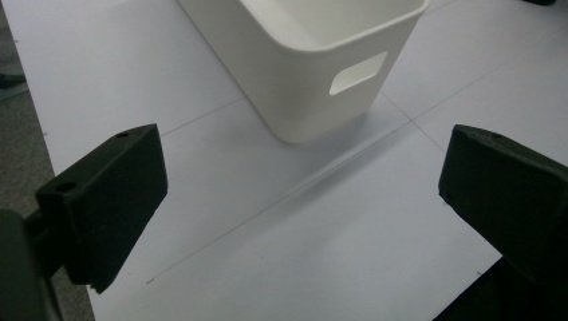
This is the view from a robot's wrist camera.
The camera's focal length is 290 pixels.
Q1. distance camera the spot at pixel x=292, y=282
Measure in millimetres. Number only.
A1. 171

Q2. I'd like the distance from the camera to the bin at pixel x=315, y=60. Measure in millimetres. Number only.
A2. 138

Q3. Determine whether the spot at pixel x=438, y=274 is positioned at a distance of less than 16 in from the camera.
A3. Yes

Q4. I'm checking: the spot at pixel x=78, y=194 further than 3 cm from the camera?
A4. Yes

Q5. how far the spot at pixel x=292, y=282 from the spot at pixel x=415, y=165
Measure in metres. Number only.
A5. 0.123

